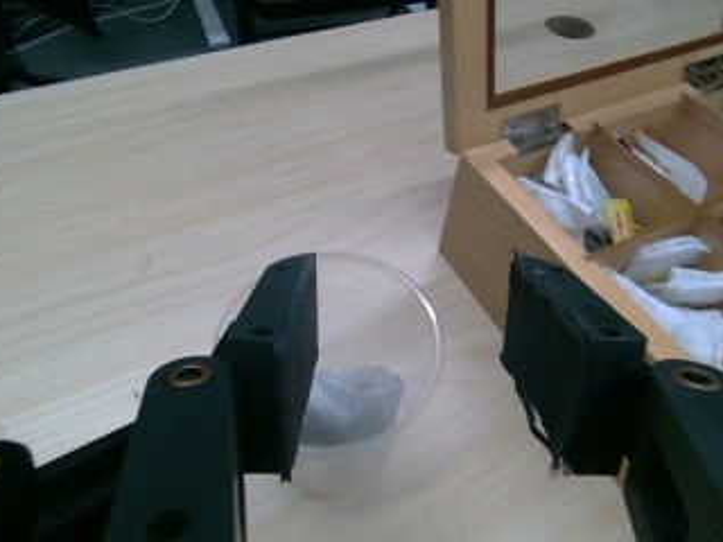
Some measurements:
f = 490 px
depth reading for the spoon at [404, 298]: no spoon visible
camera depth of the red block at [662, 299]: no red block visible
the wooden tea box at [482, 226] depth from viewpoint: 10 inches
the spot at pixel [579, 215] range from camera: 8 inches
farther from viewpoint the spot at pixel [32, 251] vs the tea bag at [351, 400]: the spot at pixel [32, 251]
foreground pick, the spot at pixel [93, 488] vs the spot at pixel [676, 159]: the spot at pixel [93, 488]
